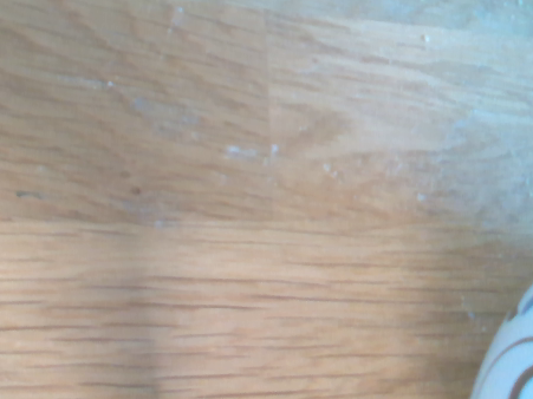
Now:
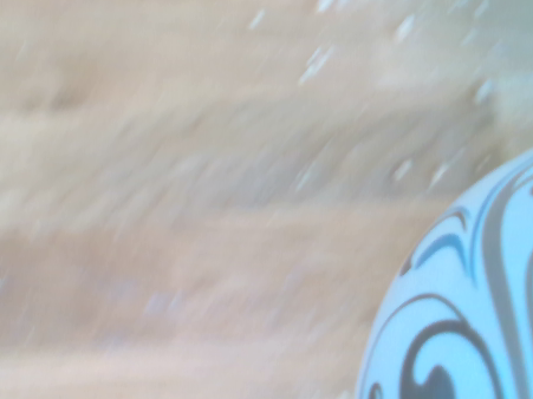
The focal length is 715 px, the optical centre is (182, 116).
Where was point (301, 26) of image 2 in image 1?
out of view
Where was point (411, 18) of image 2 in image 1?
out of view
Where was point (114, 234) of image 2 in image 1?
[174, 18]
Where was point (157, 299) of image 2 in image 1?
[249, 150]
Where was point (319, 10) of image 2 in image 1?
out of view
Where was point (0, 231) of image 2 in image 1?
out of view
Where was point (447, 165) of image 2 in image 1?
out of view
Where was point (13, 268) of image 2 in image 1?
out of view
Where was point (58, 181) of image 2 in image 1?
out of view
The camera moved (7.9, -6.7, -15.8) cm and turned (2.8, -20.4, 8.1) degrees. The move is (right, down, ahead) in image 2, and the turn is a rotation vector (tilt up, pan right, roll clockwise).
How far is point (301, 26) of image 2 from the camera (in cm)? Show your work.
In image 1: out of view, so can't triangulate
Depth ≈ 32.0 cm
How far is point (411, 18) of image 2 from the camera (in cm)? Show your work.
In image 1: out of view, so can't triangulate
Depth ≈ 31.9 cm
